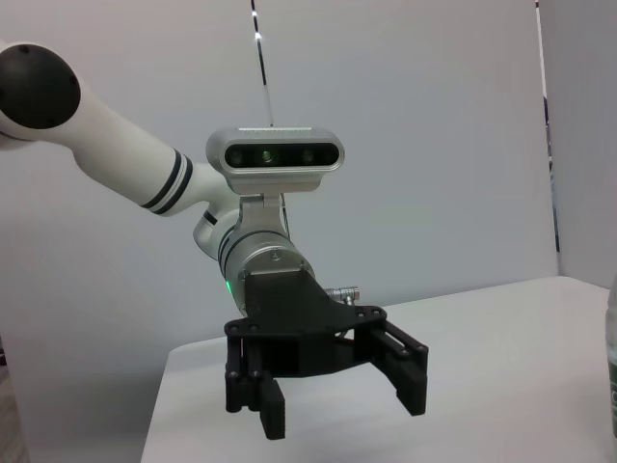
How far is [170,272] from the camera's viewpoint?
0.839 m

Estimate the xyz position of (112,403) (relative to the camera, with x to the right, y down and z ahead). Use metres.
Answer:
(-0.292, 0.246, 0.849)

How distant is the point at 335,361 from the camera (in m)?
0.299

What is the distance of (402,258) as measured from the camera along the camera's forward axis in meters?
0.884

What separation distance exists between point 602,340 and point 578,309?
0.119 m

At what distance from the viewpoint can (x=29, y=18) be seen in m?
0.767

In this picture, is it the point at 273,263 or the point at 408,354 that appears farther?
the point at 273,263

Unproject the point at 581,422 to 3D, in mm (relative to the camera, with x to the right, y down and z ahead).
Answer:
(213, 151, 471)

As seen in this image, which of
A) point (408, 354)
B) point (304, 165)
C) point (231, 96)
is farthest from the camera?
point (231, 96)

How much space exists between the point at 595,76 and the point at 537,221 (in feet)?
0.762

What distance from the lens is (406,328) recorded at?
0.765m

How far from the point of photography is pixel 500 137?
0.869 m

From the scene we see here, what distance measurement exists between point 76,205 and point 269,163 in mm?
542

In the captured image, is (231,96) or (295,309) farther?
(231,96)

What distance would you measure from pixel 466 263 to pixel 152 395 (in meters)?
0.505

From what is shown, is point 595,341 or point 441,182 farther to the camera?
point 441,182

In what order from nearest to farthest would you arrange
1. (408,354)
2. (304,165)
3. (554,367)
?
(408,354) < (304,165) < (554,367)

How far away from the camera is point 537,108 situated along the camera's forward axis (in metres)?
0.867

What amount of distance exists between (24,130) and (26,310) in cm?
54.2

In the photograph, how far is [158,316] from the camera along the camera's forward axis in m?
0.843

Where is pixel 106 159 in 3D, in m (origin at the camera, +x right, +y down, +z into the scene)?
(-0.140, -0.049, 0.394)

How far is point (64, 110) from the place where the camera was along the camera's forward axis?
1.164ft

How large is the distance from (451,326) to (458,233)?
0.185 meters
